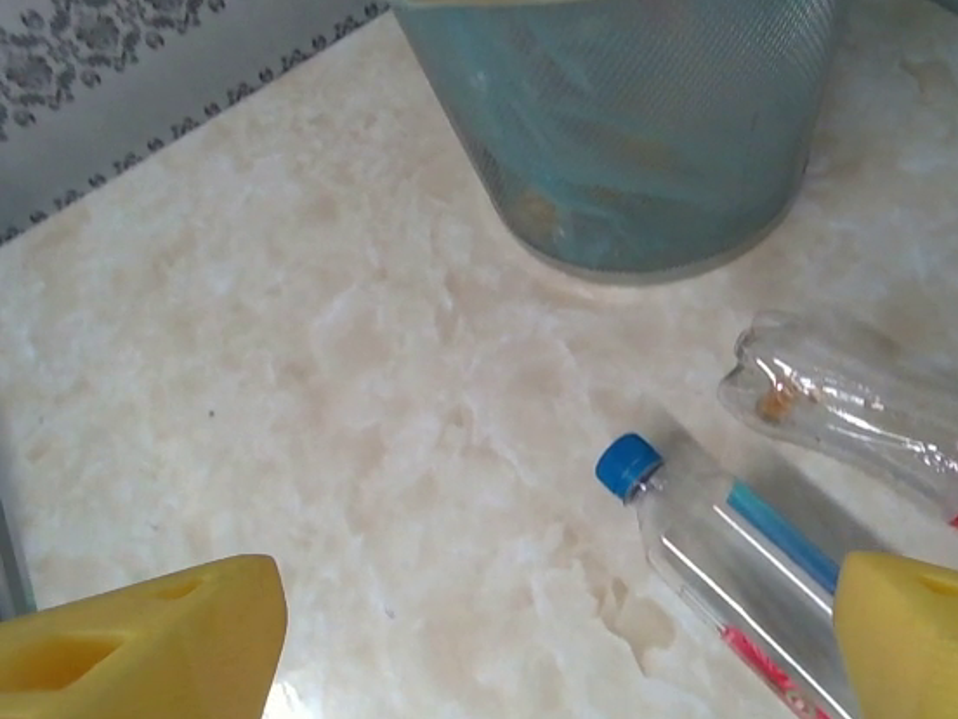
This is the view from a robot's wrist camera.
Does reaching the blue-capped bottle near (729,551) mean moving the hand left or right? Going by the photo, right.
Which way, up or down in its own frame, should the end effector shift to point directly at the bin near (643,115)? In gripper coordinates, pointing straight at the bin near (643,115) requires the gripper to move up.
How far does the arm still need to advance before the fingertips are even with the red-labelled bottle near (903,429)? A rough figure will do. About 18 cm, forward only.
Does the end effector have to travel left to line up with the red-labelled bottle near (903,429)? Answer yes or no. no
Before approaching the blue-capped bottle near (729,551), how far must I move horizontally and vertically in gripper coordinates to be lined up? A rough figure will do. The sideways and vertical offset from the gripper's axis to the blue-capped bottle near (729,551) is 8 cm to the right and 16 cm down.
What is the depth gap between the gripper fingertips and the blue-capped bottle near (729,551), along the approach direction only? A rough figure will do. I'd say 17 cm.
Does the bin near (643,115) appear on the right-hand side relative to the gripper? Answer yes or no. yes
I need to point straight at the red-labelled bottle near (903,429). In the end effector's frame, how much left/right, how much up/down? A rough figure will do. It's 16 cm to the right and 10 cm down in the gripper's frame.
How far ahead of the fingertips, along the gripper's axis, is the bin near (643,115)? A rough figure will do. The bin near (643,115): 23 cm.
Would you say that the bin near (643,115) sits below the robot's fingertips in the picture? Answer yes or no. No.
